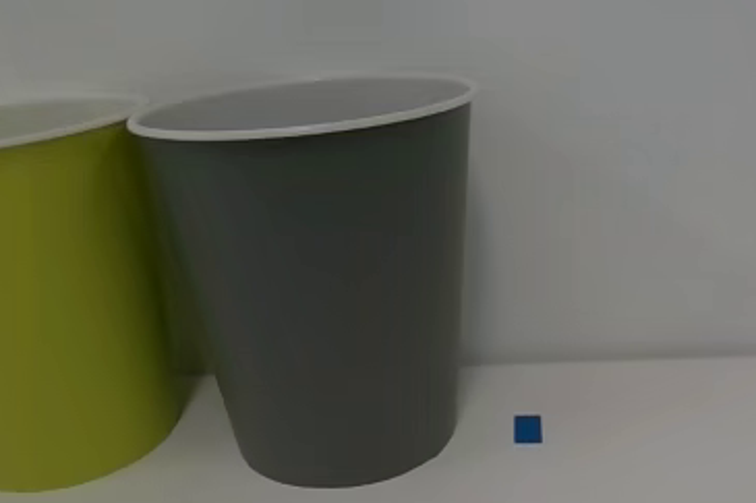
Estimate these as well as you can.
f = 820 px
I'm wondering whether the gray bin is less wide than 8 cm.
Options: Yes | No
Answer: No
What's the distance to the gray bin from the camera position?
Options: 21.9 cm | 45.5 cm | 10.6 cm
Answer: 45.5 cm
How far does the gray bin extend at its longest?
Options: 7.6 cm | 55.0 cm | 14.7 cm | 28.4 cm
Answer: 28.4 cm
